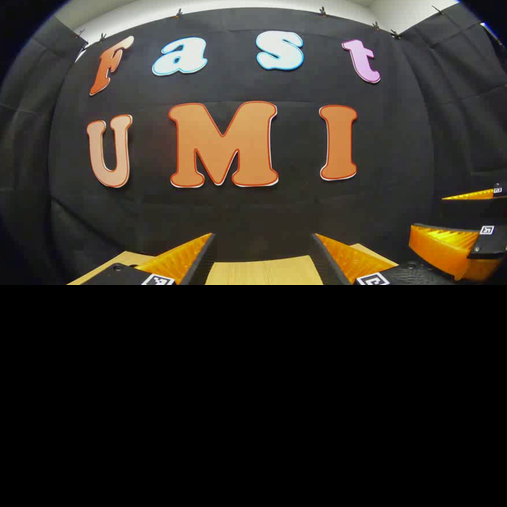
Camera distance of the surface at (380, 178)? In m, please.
0.625 metres
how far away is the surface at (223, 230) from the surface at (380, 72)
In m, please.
1.062 metres
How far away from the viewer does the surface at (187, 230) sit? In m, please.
0.604 metres
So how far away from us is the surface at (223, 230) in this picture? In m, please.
0.612 metres
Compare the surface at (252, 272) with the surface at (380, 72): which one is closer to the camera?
the surface at (252, 272)
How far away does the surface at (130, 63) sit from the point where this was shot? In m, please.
0.653 metres
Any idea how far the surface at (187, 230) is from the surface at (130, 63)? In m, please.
0.882 metres
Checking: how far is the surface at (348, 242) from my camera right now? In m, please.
0.620 metres
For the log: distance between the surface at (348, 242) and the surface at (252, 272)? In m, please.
0.440 metres
